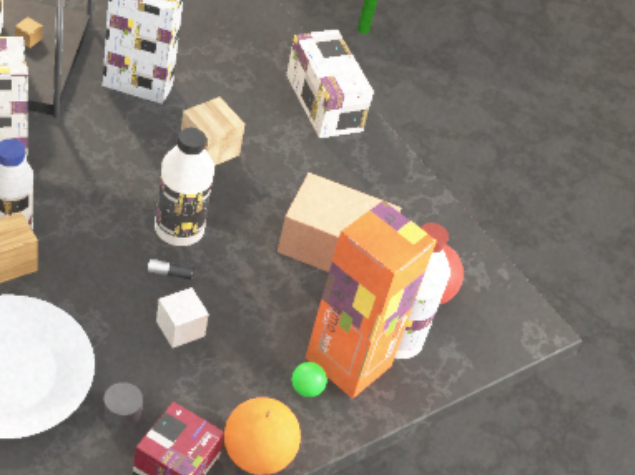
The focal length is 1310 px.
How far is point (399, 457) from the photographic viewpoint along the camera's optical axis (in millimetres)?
2208

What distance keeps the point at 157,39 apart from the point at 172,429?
1.715 ft

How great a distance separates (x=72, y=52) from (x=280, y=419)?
62.3 centimetres

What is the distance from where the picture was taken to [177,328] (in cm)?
138.6

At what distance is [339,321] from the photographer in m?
1.352

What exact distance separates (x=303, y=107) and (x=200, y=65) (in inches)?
5.87

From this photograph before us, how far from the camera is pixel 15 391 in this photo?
1.337 meters

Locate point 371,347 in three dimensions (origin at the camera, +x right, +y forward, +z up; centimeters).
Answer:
(5.5, 134.4, -11.3)

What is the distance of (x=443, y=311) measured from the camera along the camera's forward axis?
151.0 centimetres

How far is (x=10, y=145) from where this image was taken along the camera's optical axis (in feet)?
4.553

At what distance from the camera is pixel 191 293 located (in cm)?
141.4

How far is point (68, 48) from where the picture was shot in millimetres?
1667

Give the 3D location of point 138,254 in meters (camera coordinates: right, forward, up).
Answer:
(-0.203, 1.487, -0.020)

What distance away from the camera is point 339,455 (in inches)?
53.50

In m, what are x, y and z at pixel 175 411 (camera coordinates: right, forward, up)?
(-0.141, 1.299, -0.172)
